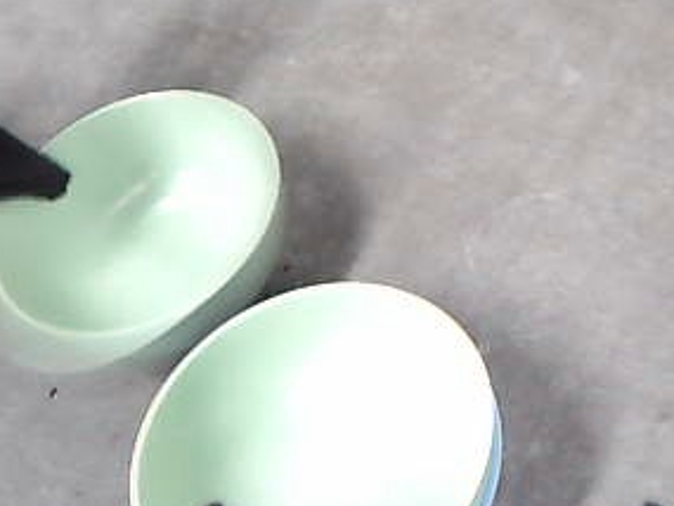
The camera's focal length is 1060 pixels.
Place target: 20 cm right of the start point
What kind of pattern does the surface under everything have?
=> Mottled, cloudy grey
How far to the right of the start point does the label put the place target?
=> The label puts it 20 cm to the right of the start point.
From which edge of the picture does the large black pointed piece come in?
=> The left edge
Depth ordering question: the spot at (211, 485) in front of the spot at (173, 43) relative to the camera? (yes/no)
=> Yes
Can you tell how far the loose bowl at (133, 261) is from the camera (mm)? Just the number.
=> 539
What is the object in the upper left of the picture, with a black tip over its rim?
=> A pale green bowl
